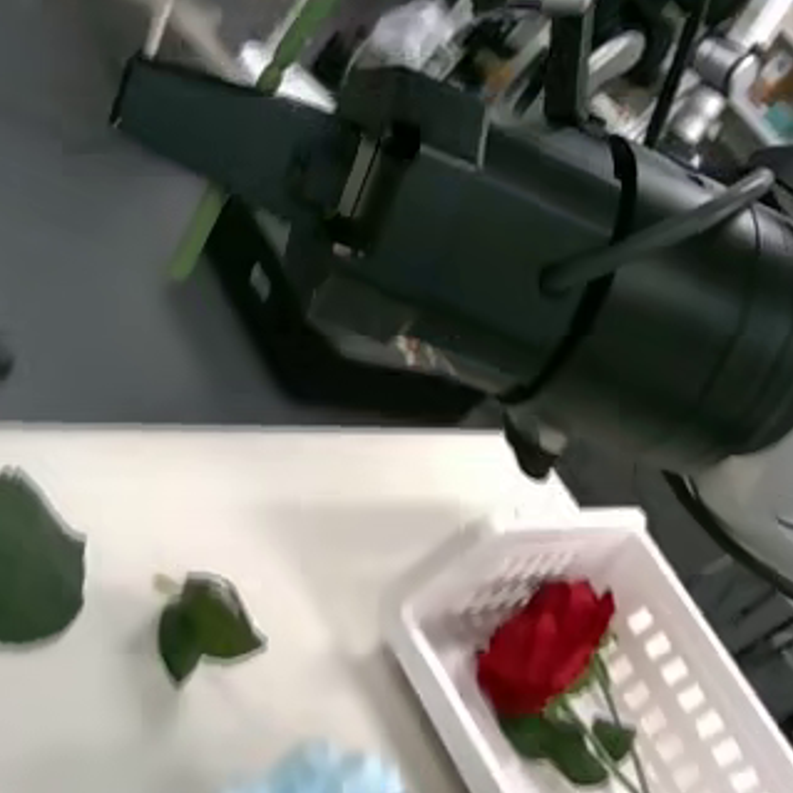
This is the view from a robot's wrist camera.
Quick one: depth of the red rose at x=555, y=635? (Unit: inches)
Looks like 27.6in.
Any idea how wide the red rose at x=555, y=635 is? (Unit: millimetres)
Just about 62mm.
